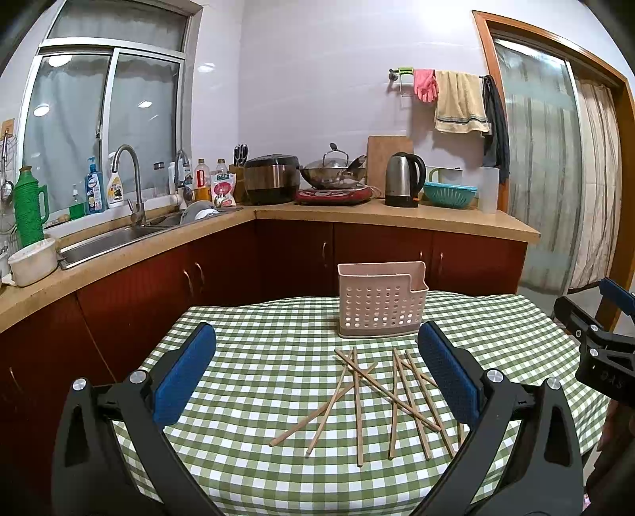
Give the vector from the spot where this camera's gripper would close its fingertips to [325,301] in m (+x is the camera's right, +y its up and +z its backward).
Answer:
(0.020, -0.085, -0.509)

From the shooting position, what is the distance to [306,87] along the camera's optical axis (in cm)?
127.2

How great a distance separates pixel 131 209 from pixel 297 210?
2.449 ft

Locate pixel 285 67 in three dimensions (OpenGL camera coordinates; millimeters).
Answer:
(-212, 1263, -1270)

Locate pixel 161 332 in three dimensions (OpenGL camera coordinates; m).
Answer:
(-0.476, -0.233, -0.608)

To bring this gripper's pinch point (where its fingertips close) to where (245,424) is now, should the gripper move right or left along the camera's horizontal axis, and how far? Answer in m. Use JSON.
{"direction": "left", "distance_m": 0.106}

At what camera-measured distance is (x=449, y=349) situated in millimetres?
87

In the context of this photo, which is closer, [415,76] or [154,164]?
[415,76]

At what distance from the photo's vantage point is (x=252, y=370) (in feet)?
1.317

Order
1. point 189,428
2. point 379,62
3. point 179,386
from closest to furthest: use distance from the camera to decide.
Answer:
1. point 179,386
2. point 189,428
3. point 379,62

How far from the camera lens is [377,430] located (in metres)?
0.273

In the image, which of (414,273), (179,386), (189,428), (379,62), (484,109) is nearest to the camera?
(179,386)

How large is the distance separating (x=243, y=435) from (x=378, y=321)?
33.2cm

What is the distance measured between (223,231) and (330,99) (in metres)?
1.027

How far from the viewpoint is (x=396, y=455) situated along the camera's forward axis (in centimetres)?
22.8

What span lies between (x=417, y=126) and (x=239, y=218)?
103.5 cm

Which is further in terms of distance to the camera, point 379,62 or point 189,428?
point 379,62

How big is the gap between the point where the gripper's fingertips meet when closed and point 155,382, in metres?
0.088

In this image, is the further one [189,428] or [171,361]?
[189,428]

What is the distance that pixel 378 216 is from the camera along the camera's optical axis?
0.808 m

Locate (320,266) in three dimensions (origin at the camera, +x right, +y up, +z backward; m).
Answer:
(0.011, -0.042, -0.975)

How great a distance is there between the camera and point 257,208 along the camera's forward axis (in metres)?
1.040

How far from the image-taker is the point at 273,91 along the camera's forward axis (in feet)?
4.471

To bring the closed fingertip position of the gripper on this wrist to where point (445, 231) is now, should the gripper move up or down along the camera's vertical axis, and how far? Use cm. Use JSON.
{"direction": "up", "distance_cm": 11.9}

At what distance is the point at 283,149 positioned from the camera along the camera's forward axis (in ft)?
4.828

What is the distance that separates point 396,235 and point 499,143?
813mm

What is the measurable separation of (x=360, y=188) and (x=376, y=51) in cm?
91.6
